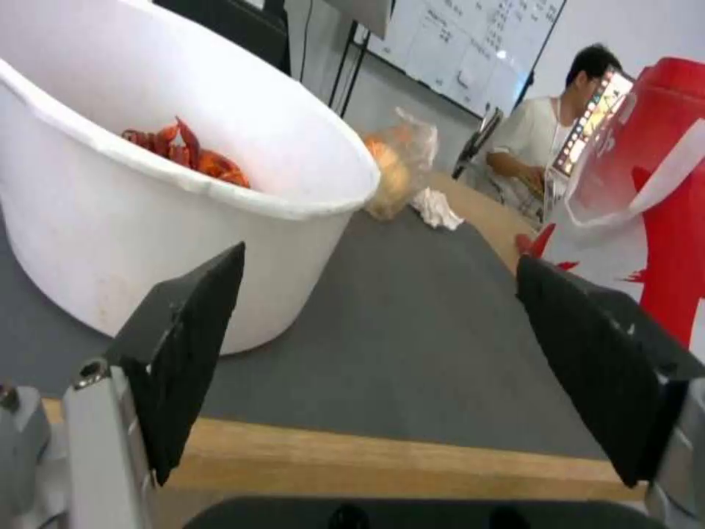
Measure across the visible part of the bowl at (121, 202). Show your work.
True span ≈ 20.5 cm
Endpoints: (58, 306), (222, 37)
Apparent span = √((222 - 58)² + (306 - 37)²) = 315 px
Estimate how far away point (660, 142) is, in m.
0.40
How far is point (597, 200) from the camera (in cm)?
46.9
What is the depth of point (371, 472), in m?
0.22
